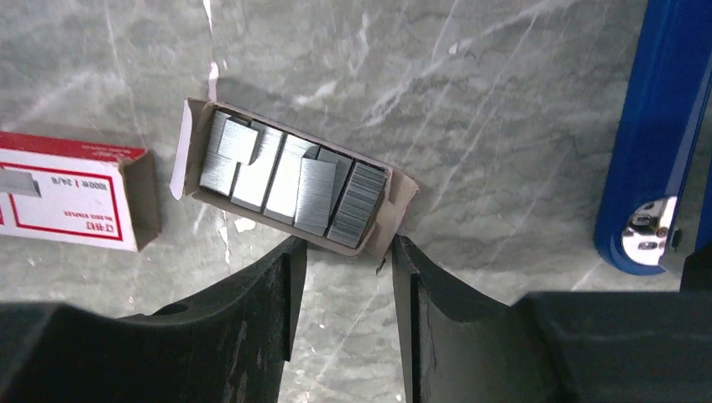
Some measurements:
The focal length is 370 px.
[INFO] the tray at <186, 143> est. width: 40 millimeters
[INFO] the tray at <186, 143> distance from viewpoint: 126 millimeters
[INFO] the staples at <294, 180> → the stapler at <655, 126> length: 128 millimeters
